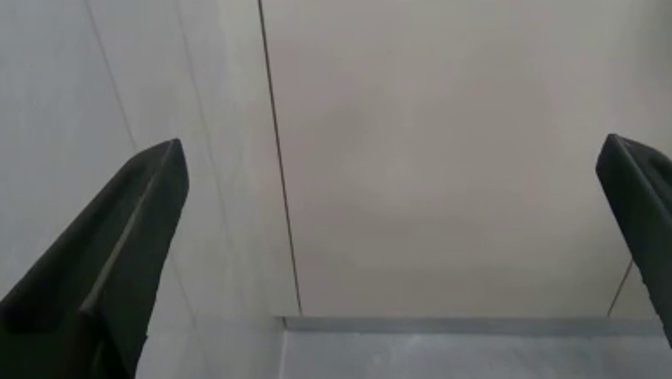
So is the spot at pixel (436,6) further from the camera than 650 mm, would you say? no
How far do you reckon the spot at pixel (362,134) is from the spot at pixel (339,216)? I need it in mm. Roughly 113 mm in a straight line.
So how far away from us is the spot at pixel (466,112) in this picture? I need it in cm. It's 51.8 cm away.
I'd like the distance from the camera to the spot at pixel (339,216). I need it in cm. That's 61.7 cm.
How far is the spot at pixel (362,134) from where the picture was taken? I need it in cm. About 54.2 cm from the camera.
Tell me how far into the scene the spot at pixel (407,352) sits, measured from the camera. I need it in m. 0.780 m, roughly.
